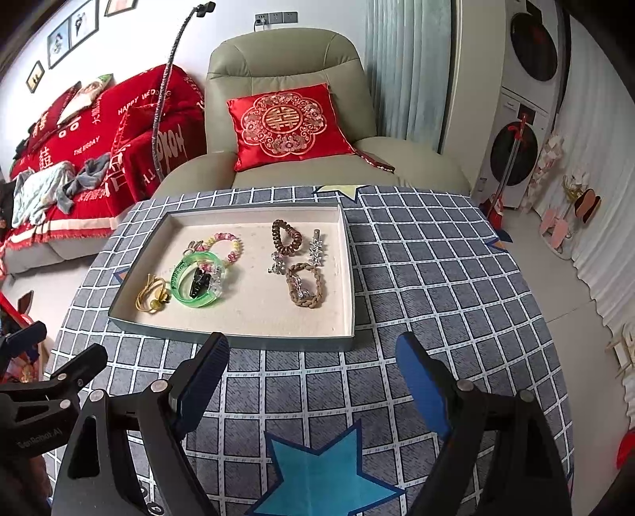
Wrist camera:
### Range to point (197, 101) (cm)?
roughly 107.5 cm

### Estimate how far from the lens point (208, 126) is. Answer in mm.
roughly 898 mm

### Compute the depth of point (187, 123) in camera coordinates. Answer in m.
roughly 0.993 m

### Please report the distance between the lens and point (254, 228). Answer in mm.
roughly 364 mm

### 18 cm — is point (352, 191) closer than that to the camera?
no

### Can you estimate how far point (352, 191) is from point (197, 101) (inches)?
roughly 51.4 in

